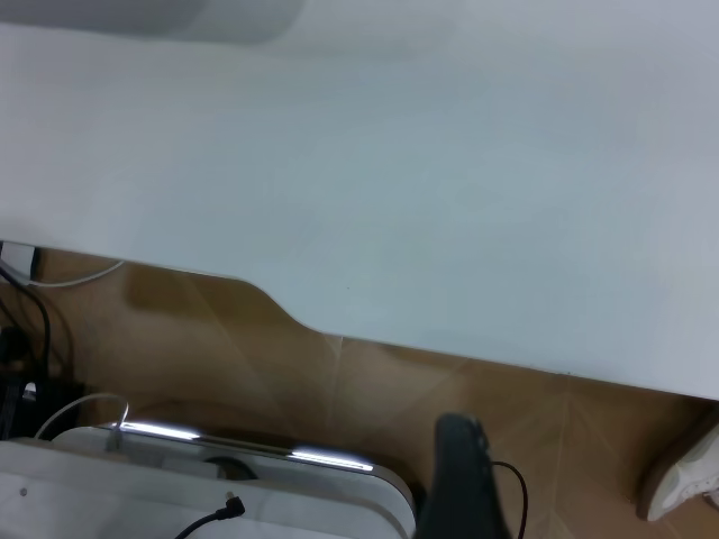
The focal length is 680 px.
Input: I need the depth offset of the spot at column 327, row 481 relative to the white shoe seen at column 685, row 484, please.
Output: Something like -25.2cm.
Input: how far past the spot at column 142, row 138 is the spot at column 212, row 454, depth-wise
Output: My estimate is 51.9cm.
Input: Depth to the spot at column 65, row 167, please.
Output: 45.1cm, roughly.
